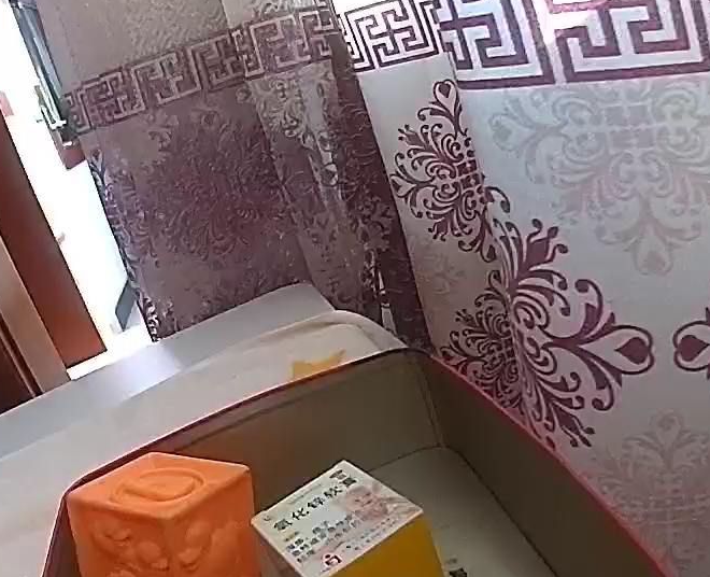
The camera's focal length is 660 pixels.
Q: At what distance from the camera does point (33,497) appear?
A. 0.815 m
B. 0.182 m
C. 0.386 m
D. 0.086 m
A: C. 0.386 m
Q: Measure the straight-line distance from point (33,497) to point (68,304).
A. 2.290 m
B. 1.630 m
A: A. 2.290 m
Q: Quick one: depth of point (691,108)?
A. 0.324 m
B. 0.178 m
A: B. 0.178 m
